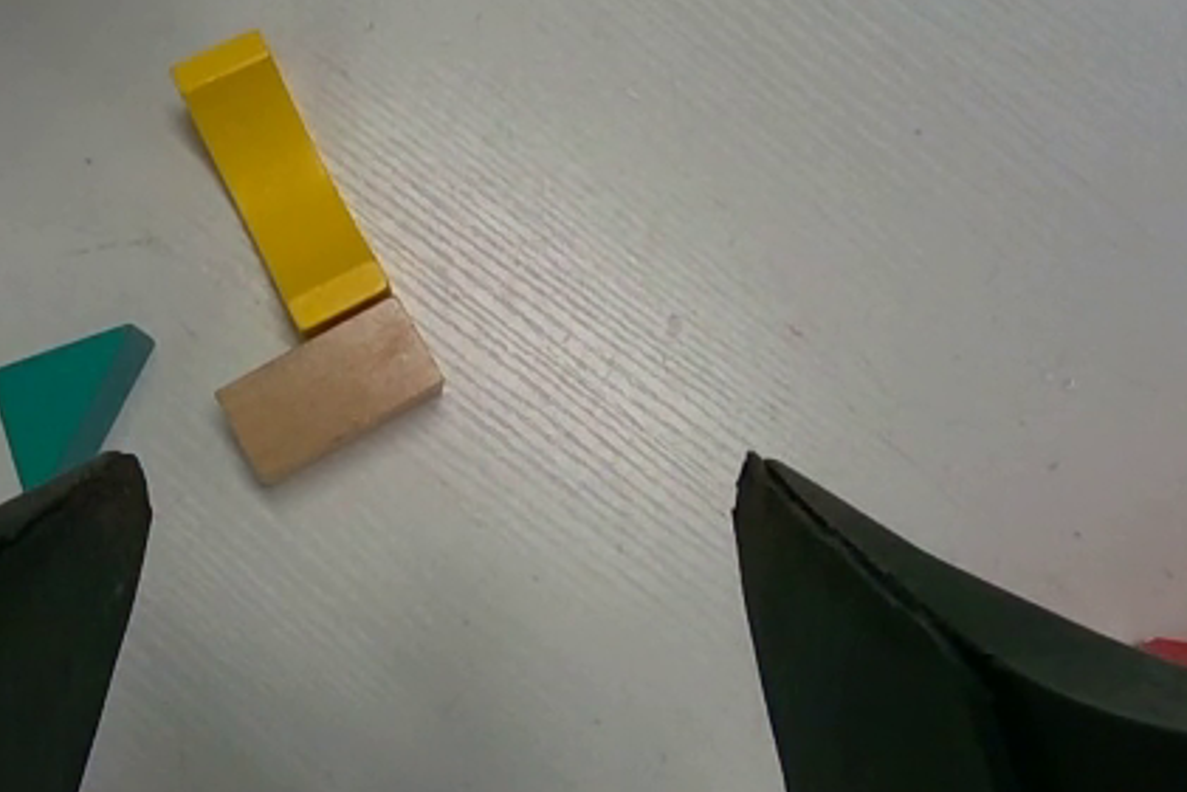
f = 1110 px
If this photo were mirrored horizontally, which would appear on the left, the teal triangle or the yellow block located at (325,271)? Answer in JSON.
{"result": "the yellow block"}
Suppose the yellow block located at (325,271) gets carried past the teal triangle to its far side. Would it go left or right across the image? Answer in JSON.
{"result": "left"}
